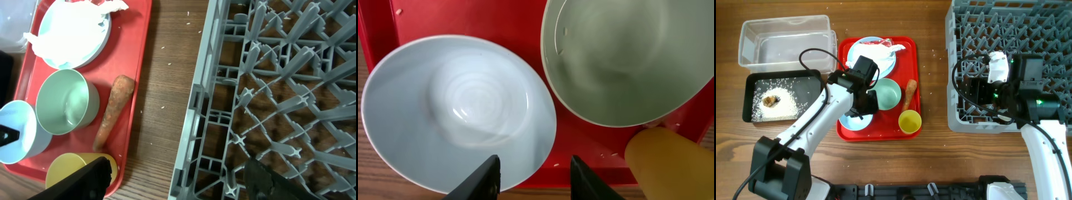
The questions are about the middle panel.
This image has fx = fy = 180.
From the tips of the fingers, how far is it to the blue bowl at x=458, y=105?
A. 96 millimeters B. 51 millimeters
A
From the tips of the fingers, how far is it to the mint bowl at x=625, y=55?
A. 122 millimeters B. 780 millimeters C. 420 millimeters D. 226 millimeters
A
